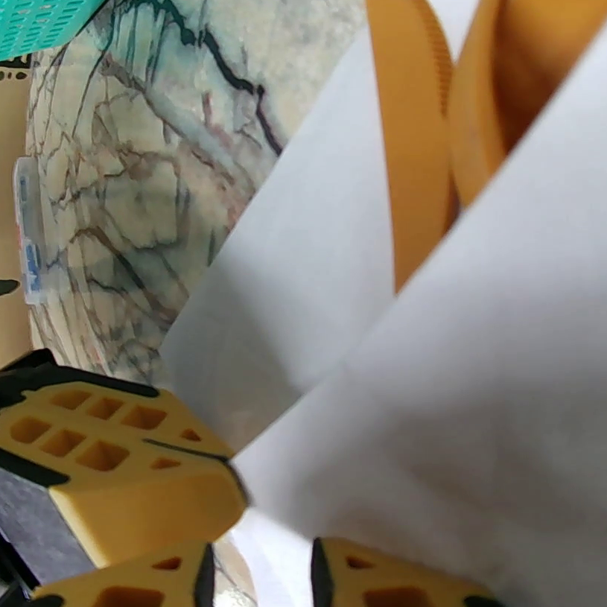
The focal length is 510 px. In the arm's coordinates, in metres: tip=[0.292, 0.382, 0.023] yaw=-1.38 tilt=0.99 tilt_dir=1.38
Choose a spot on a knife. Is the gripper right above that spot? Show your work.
Knife: pixel (410, 112)
Going straight down, the gripper lands at: (351, 488)
Error right in the image: about 0.015 m
Error up in the image: about 0.076 m
Image right, in the arm's axes = (cos(yaw), sin(yaw)) = (cos(-1.38), sin(-1.38)) = (0.190, -0.982)
Image up, in the arm's axes = (-sin(yaw), cos(yaw)) = (0.982, 0.190)
Move = error right * image right + error up * image up = 0.015 * (0.190, -0.982) + 0.076 * (0.982, 0.190) = (0.077, 0.000) m
Target = tip + move = (0.292, 0.382) + (0.077, 0.000) = (0.369, 0.382) m
Distance to move = sqrt(0.077^2 + 0.000^2) = 0.077 m
Lined up (within 0.02 m)? 0.077 >= 0.02, so no
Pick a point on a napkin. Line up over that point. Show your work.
Napkin: pixel (509, 348)
Going straight down, the gripper lands at: (351, 488)
Error right in the image: about 0.039 m
Error up in the image: about 0.044 m
Image right, in the arm's axes = (cos(yaw), sin(yaw)) = (cos(-1.38), sin(-1.38)) = (0.190, -0.982)
Image up, in the arm's axes = (-sin(yaw), cos(yaw)) = (0.982, 0.190)
Move = error right * image right + error up * image up = 0.039 * (0.190, -0.982) + 0.044 * (0.982, 0.190) = (0.051, -0.030) m
Target = tip + move = (0.292, 0.382) + (0.051, -0.030) = (0.343, 0.352) m
Distance to move = sqrt(0.051^2 + (-0.030)^2) = 0.059 m
Already lined up (within 0.02 m)? 0.059 >= 0.02, so no
